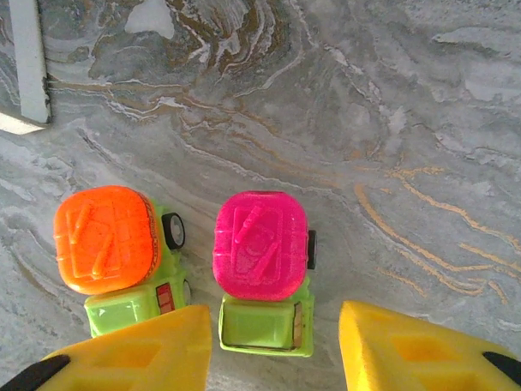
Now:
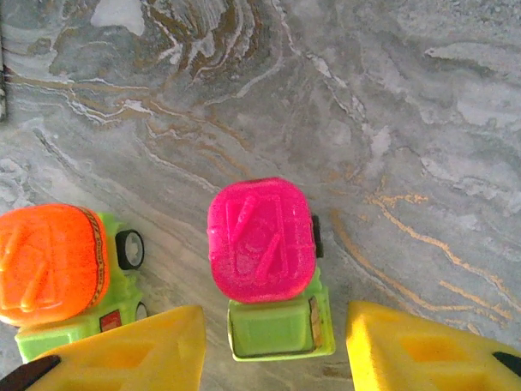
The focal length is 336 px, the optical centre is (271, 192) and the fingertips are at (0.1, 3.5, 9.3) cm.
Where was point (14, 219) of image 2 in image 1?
[81, 199]
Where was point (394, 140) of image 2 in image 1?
[409, 118]
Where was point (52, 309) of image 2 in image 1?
[118, 277]
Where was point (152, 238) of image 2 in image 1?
[191, 221]
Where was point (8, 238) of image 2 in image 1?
[77, 215]
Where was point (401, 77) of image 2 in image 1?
[412, 62]
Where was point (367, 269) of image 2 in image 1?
[392, 237]
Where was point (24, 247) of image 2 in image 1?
[91, 222]
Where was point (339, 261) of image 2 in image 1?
[366, 231]
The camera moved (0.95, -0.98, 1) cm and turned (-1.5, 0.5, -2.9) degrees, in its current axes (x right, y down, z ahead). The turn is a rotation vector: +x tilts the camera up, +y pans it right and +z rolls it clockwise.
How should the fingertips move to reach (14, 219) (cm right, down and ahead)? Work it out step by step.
Match in image 1: (81, 199)
Lens distortion: small
With the camera's turn undone = (81, 199) rotated by (1.5, -0.5, 2.9) degrees = (77, 180)
Disparity in x = 77 - 14 = 63 px
Pixels from centre = 77 - 271 = -194 px
Depth = (focal length * move right - pixels from centre * move ahead) / disparity = (336 * 0.95 - (-194) * 1) / 63 = (319.2 - (-194)) / 63 = 513.2 / 63 = 8.1 cm
Right of the camera = (x - centre x) * depth / focal length = (14 - 271) * 8.1 / 336 = -6.2 cm
Down from the camera = (y - centre y) * depth / focal length = (219 - 192) * 8.1 / 336 = 0.7 cm
Offset = (right, down, depth) - fingertips = (-6.2, 0.7, 8.1) - (0.1, 3.5, 9.3) = (-6.3, -2.8, -1.2) cm
Between the fingers? no
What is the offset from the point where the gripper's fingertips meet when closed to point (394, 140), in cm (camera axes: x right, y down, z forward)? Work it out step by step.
Match in image 1: (409, 118)
Lens distortion: small
With the camera's turn undone = (409, 118) rotated by (1.5, -0.5, 2.9) degrees = (410, 116)
Disparity in y = 116 - 140 = -24 px
Pixels from centre = 116 - 192 = -76 px
Depth = (focal length * move down - pixels from centre * move ahead) / disparity = (336 * (-0.98) - (-76) * 1) / (-24) = (-329.28 - (-76)) / (-24) = -253.28 / (-24) = 10.6 cm
Right of the camera = (x - centre x) * depth / focal length = (394 - 271) * 10.6 / 336 = 3.9 cm
Down from the camera = (y - centre y) * depth / focal length = (140 - 192) * 10.6 / 336 = -1.6 cm
Offset = (right, down, depth) - fingertips = (3.9, -1.6, 10.6) - (0.1, 3.5, 9.3) = (3.8, -5.1, 1.3) cm
Between the fingers? no
